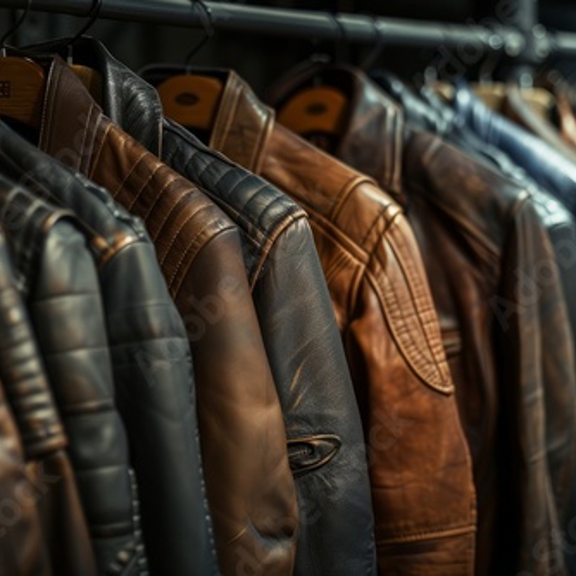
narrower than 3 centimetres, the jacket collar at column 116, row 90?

No

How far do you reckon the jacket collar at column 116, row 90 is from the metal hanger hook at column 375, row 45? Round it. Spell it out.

Fifty-four centimetres

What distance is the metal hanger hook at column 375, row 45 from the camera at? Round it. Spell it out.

Two hundred twenty-five centimetres

